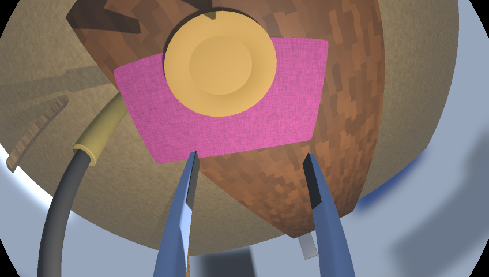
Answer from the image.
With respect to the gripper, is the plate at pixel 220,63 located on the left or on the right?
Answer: left
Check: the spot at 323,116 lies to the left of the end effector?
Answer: no
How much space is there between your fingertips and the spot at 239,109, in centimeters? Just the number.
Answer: 20.4
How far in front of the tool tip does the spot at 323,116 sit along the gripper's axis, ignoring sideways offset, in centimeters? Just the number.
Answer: 22.2
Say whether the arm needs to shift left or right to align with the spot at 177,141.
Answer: left
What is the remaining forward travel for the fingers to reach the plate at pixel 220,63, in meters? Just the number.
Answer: 0.198
